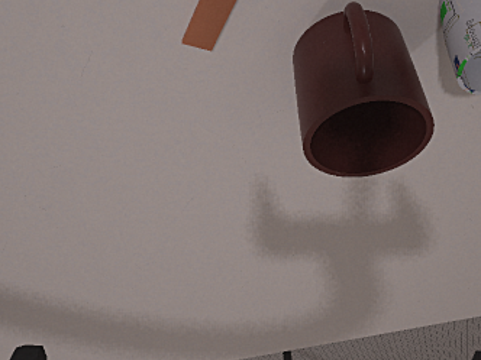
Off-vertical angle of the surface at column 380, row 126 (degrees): 2
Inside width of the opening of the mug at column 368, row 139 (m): 0.072
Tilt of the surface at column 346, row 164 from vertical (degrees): 1
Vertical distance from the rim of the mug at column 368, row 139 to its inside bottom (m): 0.069
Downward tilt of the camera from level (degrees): 34
